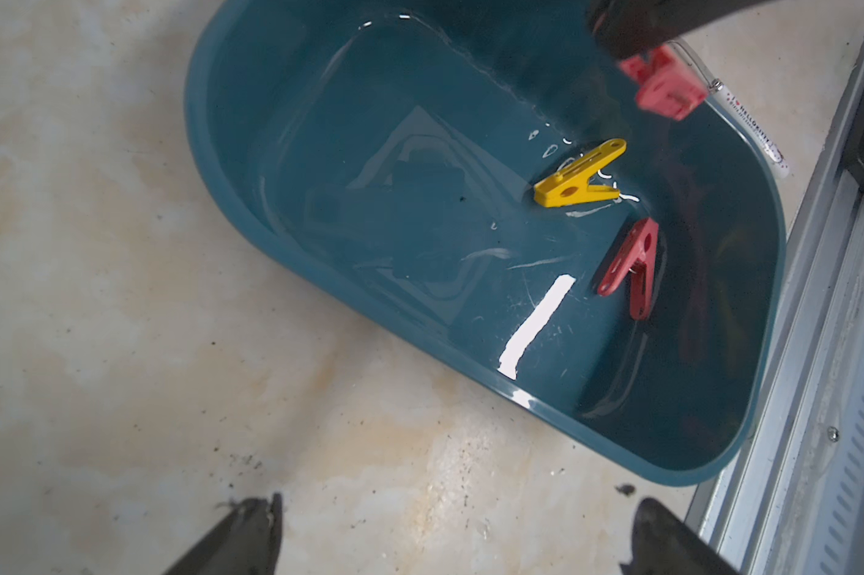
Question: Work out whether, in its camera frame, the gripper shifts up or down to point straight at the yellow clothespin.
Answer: up

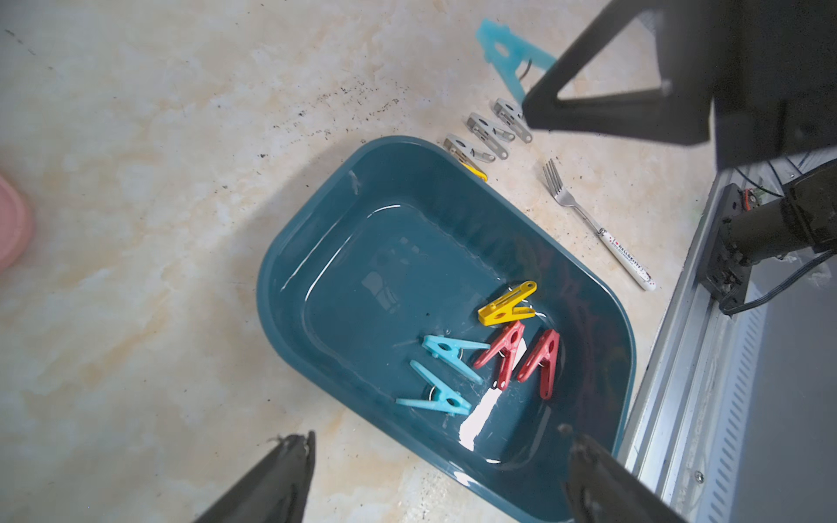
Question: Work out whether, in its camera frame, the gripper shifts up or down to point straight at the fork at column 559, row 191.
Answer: up

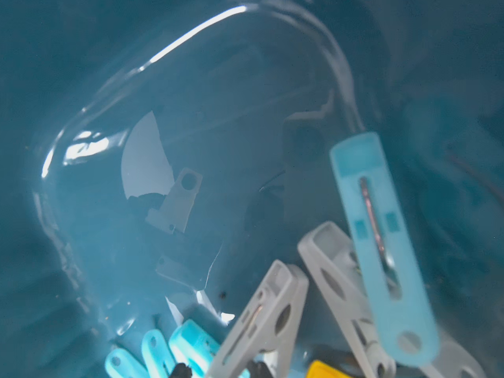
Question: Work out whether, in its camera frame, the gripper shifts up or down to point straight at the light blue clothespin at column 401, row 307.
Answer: up

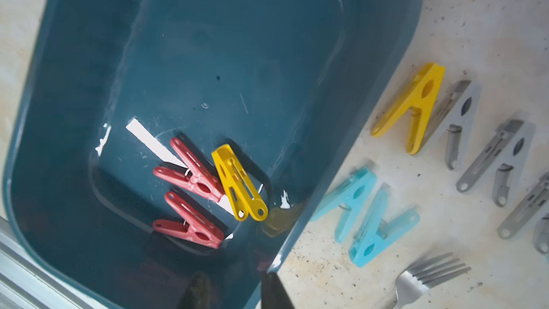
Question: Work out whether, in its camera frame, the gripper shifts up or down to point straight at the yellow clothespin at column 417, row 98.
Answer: up

